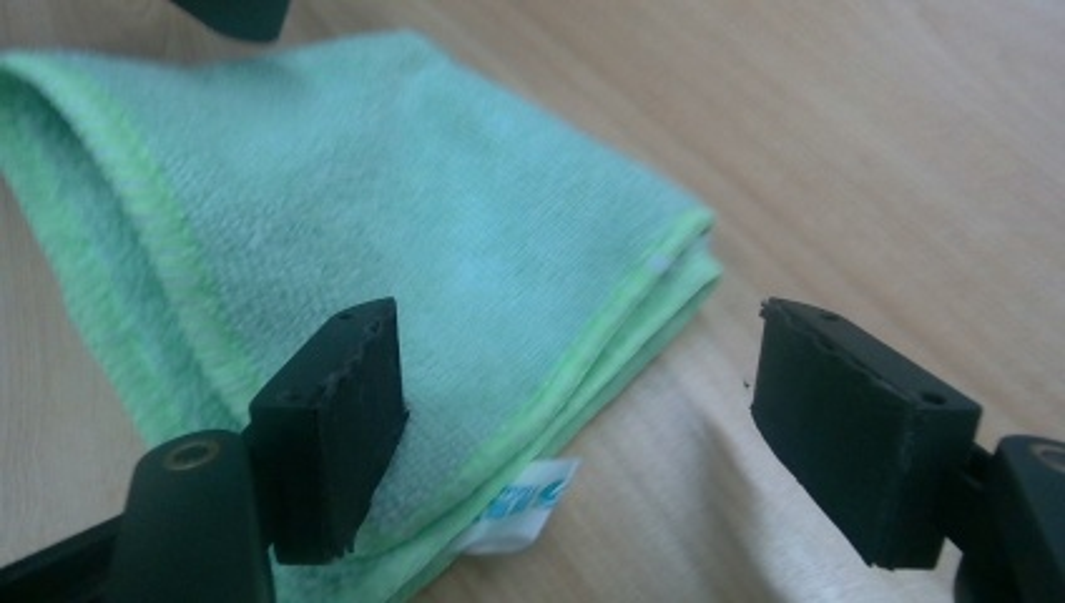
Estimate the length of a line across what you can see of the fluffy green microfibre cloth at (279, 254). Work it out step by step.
Physical size ~ 10.9 cm
Edge pixels: (129, 407), (463, 70)
Size in pixels = sqrt((463 - 129)**2 + (407 - 70)**2) = 474 px
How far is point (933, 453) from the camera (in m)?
0.061
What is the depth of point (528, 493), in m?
0.092
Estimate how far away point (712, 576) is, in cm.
11.1
